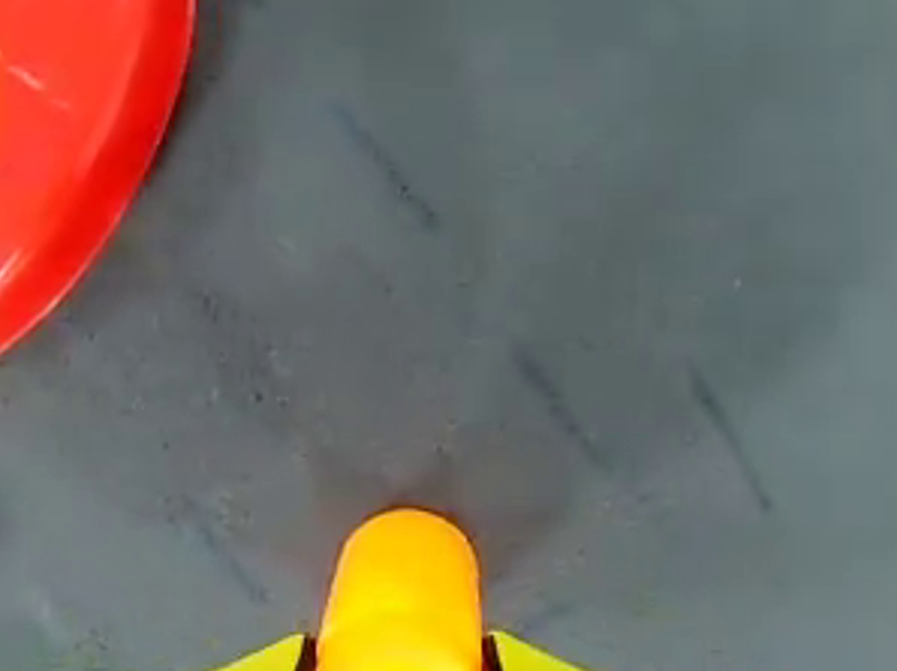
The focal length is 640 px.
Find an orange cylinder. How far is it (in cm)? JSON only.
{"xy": [401, 642], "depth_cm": 9.1}
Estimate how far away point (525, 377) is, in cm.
13.9
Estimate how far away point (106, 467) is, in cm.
13.8
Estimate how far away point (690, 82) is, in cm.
13.2
